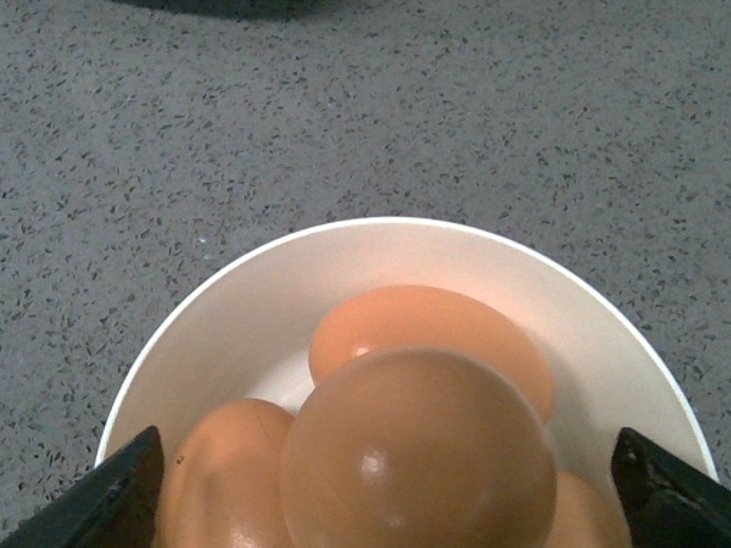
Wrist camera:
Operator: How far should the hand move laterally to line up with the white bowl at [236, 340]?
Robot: That's 3.0 centimeters left.
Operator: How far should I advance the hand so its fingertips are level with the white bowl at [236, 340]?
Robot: About 3.8 centimeters.
